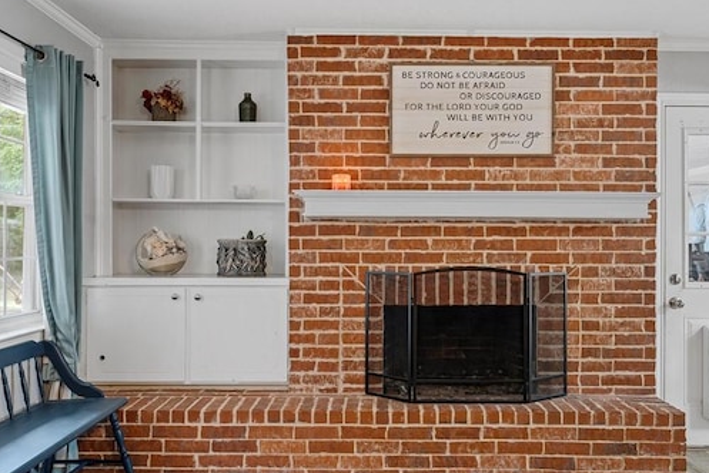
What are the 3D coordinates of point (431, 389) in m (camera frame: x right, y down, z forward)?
(0.42, 0.84, 3.65)

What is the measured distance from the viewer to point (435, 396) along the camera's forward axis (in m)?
3.62

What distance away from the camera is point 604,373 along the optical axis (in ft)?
12.2

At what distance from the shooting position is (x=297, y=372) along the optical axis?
375 cm

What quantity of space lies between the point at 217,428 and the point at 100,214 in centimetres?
144

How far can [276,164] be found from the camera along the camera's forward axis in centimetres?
416

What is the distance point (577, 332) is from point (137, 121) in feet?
9.14

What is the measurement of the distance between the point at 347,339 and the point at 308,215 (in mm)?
733

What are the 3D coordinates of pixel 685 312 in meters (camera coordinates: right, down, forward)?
(1.93, 0.45, 3.86)

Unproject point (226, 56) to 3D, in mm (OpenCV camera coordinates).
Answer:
(-748, -1053, 3960)

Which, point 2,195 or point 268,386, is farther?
point 268,386

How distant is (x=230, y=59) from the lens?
3.96m

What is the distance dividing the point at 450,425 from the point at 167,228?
2062 mm

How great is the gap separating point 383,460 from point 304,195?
1437mm

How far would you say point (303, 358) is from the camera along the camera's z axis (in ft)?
12.3

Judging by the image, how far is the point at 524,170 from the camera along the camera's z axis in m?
3.73

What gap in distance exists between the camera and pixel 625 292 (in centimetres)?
372

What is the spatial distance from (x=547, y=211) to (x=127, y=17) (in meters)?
2.44

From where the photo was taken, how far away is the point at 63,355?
11.1ft

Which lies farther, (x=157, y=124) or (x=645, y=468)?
(x=157, y=124)
